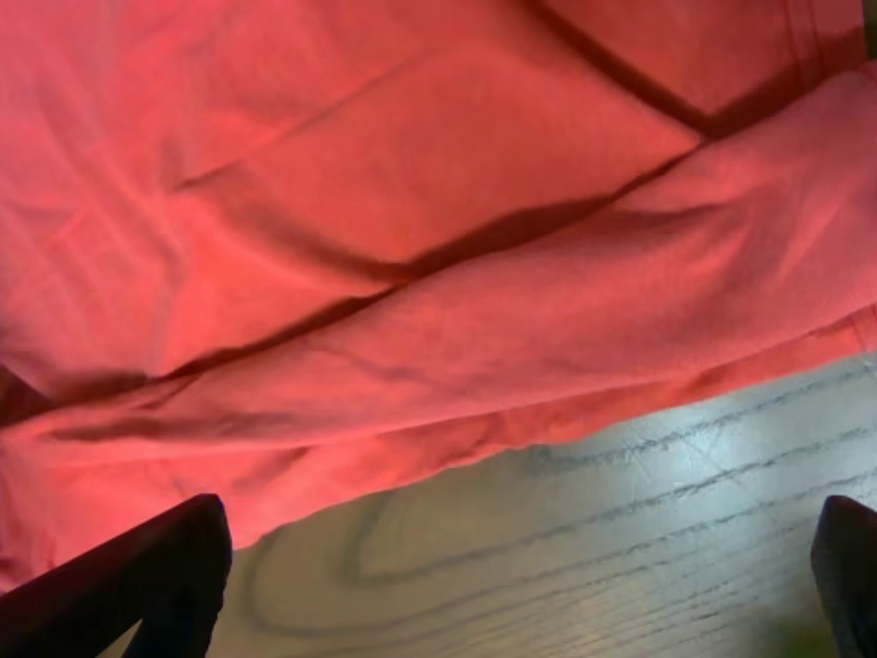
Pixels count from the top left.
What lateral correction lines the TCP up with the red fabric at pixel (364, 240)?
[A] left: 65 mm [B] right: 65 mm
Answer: A
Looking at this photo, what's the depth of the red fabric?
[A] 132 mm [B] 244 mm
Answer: B
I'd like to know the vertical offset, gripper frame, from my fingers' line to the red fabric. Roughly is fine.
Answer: Up: 2 mm
